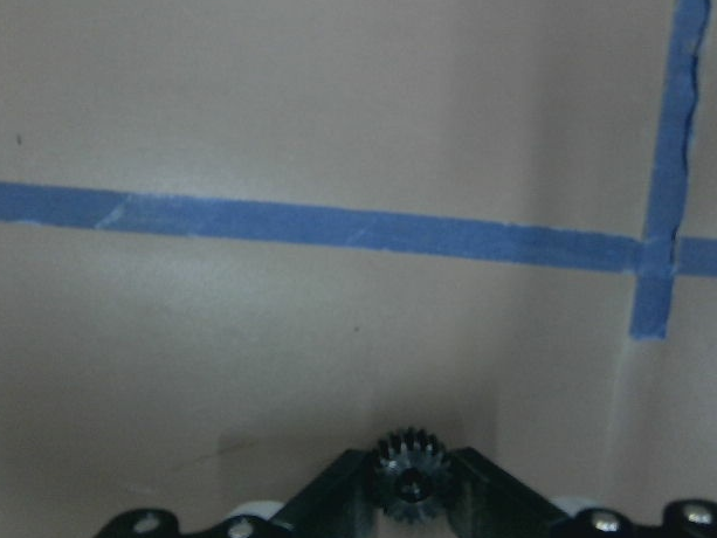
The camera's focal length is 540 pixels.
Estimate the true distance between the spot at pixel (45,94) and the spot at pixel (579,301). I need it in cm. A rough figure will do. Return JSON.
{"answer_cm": 15}
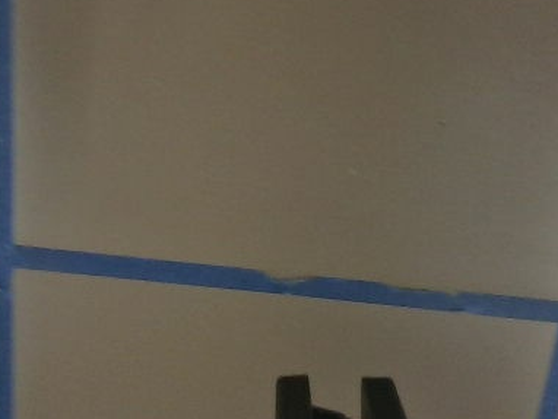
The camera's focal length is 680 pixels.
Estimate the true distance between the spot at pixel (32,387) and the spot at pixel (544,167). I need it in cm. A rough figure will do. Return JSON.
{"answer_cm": 23}
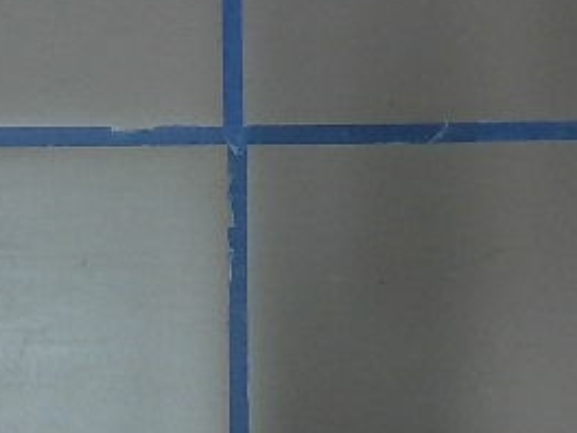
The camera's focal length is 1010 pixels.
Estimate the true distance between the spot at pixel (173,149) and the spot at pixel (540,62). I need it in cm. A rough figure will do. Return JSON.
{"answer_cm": 19}
